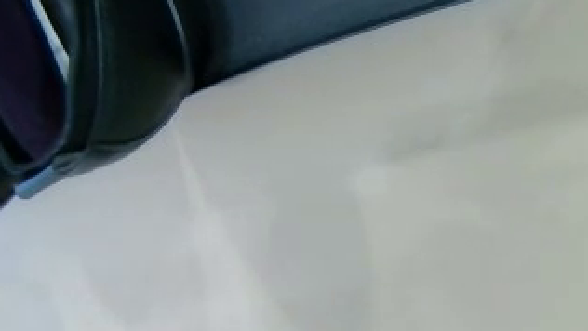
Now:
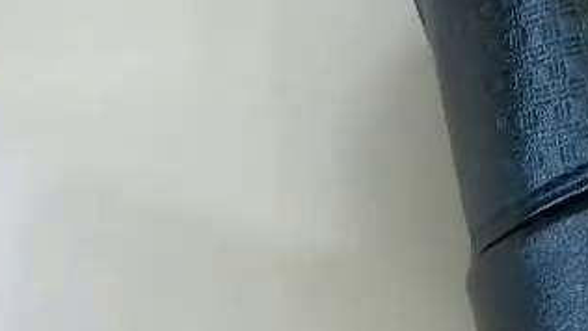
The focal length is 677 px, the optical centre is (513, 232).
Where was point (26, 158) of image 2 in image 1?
out of view
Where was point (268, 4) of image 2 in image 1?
out of view
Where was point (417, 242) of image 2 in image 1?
out of view
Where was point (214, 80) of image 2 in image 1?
out of view
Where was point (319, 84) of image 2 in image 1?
out of view
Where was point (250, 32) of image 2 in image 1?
out of view
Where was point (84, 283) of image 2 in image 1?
out of view
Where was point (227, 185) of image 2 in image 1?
out of view
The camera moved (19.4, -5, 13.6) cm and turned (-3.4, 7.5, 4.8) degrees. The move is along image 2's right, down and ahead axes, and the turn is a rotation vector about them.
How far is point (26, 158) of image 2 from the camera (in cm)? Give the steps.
In image 1: out of view, so can't triangulate
Depth: about 17.5 cm
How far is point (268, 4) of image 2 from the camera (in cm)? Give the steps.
In image 1: out of view, so can't triangulate
Depth: about 16.6 cm
